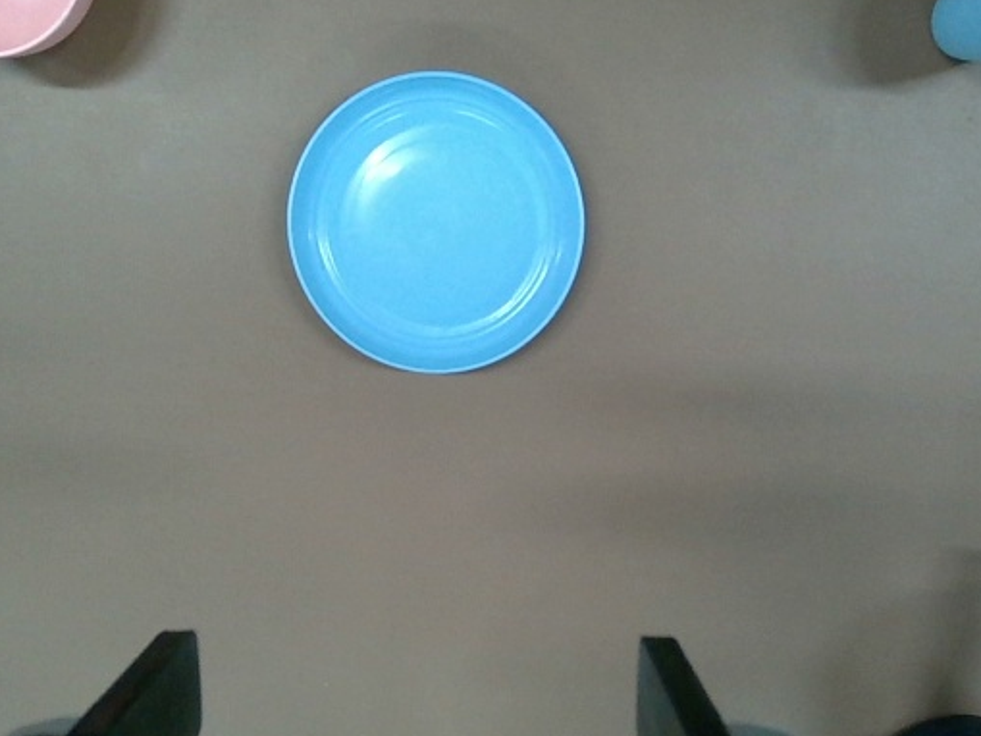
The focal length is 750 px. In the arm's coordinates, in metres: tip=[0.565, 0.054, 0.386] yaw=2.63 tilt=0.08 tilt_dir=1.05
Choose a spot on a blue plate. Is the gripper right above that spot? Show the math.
Blue plate: pixel (434, 222)
Where the gripper would land: (454, 366)
Error right in the image ~ -0.013 m
Error up in the image ~ 0.098 m
Image right, in the arm's axes = (cos(yaw), sin(yaw)) = (cos(2.63), sin(2.63)) = (-0.872, 0.490)
Image up, in the arm's axes = (-sin(yaw), cos(yaw)) = (-0.490, -0.872)
Move = error right * image right + error up * image up = -0.013 * (-0.872, 0.490) + 0.098 * (-0.490, -0.872) = (-0.037, -0.092) m
New position = tip + move = (0.565, 0.054) + (-0.037, -0.092) = (0.528, -0.038) m
Length of the move = sqrt((-0.037)**2 + (-0.092)**2) = 0.099 m
Lined up (within 0.02 m)? 0.099 >= 0.02, so no
